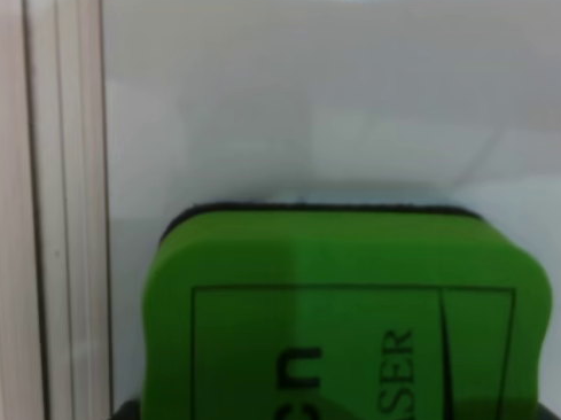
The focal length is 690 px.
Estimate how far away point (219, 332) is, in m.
0.092
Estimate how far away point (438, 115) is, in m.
0.117
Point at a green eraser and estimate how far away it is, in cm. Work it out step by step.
Location: (342, 357)
Edges: (147, 367), (537, 367)
Size in the image = 537 - 147 = 390 px
Real size: about 5.4 cm
Depth = focal length * real size / size in the image = 690 * 5.4 / 390 = 9.6 cm
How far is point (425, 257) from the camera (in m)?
0.093
